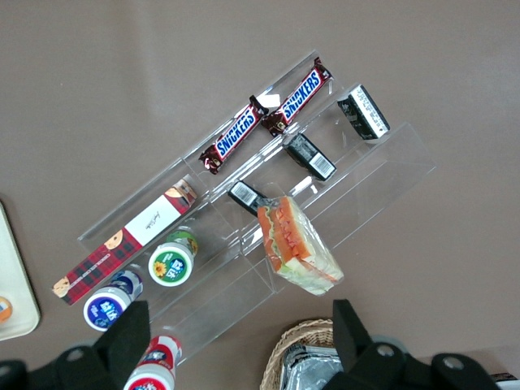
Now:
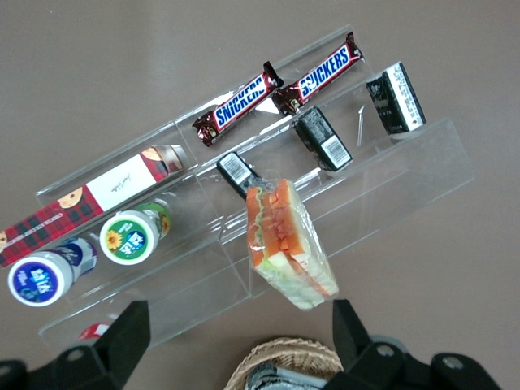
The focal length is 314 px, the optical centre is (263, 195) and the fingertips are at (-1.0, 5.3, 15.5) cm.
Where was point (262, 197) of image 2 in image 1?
[271, 214]
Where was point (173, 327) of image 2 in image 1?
[215, 329]
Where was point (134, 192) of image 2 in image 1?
[164, 226]
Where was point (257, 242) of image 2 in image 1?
[274, 252]
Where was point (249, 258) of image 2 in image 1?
[265, 260]
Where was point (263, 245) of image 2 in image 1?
[279, 254]
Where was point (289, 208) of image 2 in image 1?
[293, 221]
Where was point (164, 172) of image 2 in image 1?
[186, 205]
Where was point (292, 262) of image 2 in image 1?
[303, 262]
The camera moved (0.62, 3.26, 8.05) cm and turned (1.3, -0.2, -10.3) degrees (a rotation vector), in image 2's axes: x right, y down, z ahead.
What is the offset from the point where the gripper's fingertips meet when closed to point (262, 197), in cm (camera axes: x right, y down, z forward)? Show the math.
In image 1: (271, 214)
Lens distortion: small
With the camera's turn undone = (271, 214) rotated by (-1.3, 0.2, 10.3) degrees = (268, 222)
Disparity in y = 222 - 197 = 25 px
Pixels from centre = 222 - 195 = 27 px
Depth = (focal length * move down - pixels from centre * move ahead) / disparity = (314 * 3.26 - 27 * 8.05) / 25 = (1023.64 - 217.35) / 25 = 806.29 / 25 = 32.3 cm
Right of the camera = (x - centre x) * depth / focal length = (262 - 263) * 32.3 / 314 = -0.1 cm
Down from the camera = (y - centre y) * depth / focal length = (197 - 195) * 32.3 / 314 = 0.2 cm
From the fingertips = (right, down, depth) - fingertips = (-0.1, 0.2, 32.3) - (-1.0, 5.3, 15.5) = (0.9, -5.1, 16.8) cm
Between the fingers? no
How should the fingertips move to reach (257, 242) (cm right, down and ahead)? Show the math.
In image 1: (274, 252)
Lens distortion: small
With the camera's turn undone = (274, 252) rotated by (-1.3, 0.2, 10.3) degrees = (264, 261)
Disparity in y = 261 - 242 = 19 px
Pixels from centre = 261 - 195 = 66 px
Depth = (focal length * move down - pixels from centre * move ahead) / disparity = (314 * 3.26 - 66 * 8.05) / 19 = (1023.64 - 531.3) / 19 = 492.34 / 19 = 25.9 cm
Right of the camera = (x - centre x) * depth / focal length = (257 - 263) * 25.9 / 314 = -0.5 cm
Down from the camera = (y - centre y) * depth / focal length = (242 - 195) * 25.9 / 314 = 3.9 cm
From the fingertips = (right, down, depth) - fingertips = (-0.5, 3.9, 25.9) - (-1.0, 5.3, 15.5) = (0.5, -1.4, 10.4) cm
Between the fingers? no
